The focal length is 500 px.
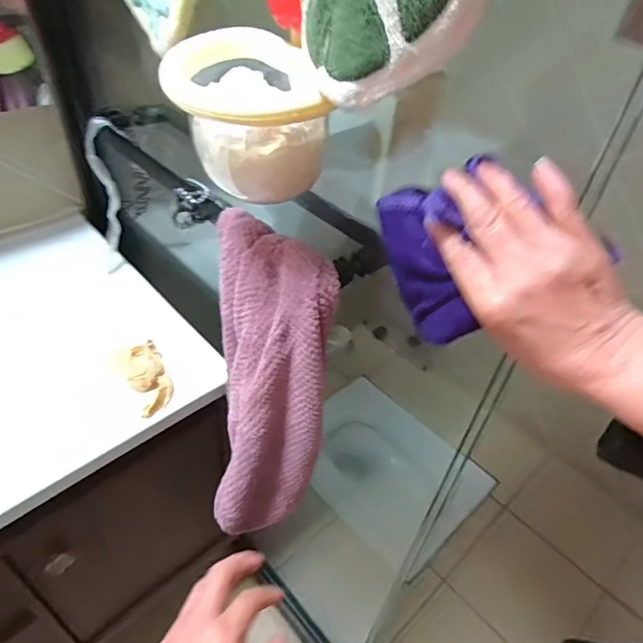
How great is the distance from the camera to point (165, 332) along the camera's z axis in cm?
130.5

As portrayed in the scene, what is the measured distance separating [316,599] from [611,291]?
1400 mm

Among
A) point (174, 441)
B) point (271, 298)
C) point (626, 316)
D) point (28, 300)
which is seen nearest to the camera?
point (626, 316)

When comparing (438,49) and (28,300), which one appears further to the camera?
(28,300)

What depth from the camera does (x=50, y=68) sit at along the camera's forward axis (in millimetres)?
778

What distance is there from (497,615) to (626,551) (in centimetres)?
37.2

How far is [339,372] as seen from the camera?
182.6 cm

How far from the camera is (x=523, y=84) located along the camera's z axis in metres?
1.19

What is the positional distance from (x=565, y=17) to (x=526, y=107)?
197 millimetres

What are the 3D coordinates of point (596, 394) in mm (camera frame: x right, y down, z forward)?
(161, 43, 293)

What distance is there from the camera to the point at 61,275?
1.07 m

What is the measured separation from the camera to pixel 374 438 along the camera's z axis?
166.5cm

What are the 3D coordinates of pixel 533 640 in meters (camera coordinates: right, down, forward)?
(0.506, 0.762, 1.191)

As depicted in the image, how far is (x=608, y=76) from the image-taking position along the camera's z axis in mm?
1073

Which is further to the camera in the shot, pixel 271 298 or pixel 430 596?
pixel 430 596

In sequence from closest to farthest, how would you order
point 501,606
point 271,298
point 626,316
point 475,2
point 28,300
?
1. point 475,2
2. point 626,316
3. point 271,298
4. point 28,300
5. point 501,606

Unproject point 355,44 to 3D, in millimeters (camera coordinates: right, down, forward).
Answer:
(19, -157, 283)

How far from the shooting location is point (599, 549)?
1301mm

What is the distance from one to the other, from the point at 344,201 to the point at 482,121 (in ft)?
1.35

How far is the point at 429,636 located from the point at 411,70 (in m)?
1.35

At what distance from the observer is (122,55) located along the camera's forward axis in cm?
84.5

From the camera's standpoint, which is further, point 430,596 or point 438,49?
point 430,596

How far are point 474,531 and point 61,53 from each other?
1.43m
